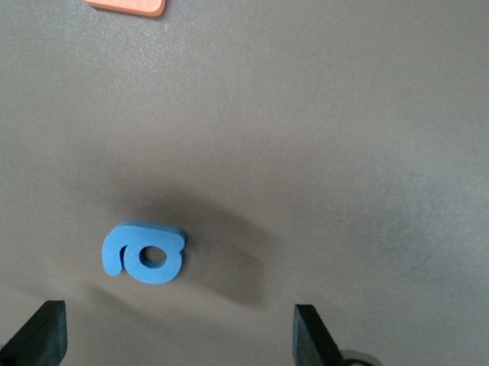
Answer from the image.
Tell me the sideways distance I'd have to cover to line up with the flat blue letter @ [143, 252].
Left by 0.016 m.
